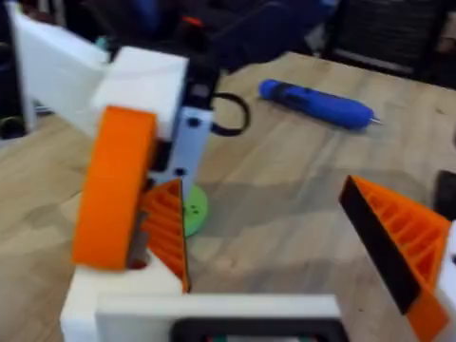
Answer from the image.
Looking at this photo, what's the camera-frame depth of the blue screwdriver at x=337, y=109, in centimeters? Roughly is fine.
Roughly 58 centimeters
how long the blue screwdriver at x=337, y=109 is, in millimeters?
Roughly 223 millimeters
